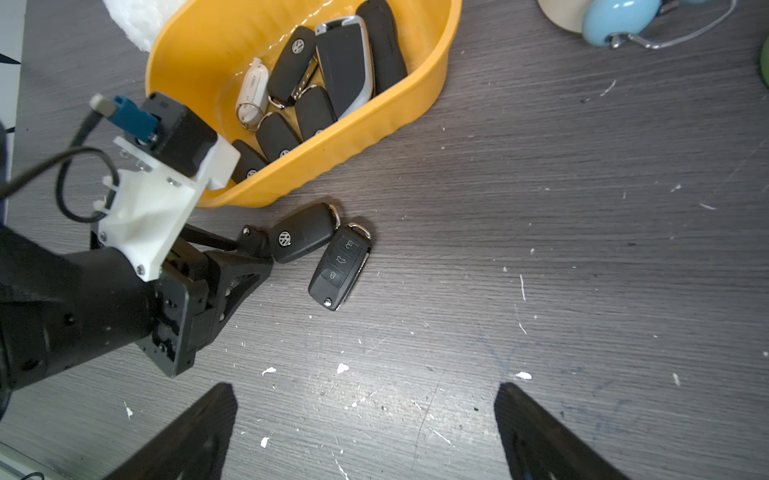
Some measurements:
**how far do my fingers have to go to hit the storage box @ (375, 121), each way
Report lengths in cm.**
0.1 left, 7.4 up and 13.4 forward

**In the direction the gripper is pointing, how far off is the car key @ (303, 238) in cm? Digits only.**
14.5

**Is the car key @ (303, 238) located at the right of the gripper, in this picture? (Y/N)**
N

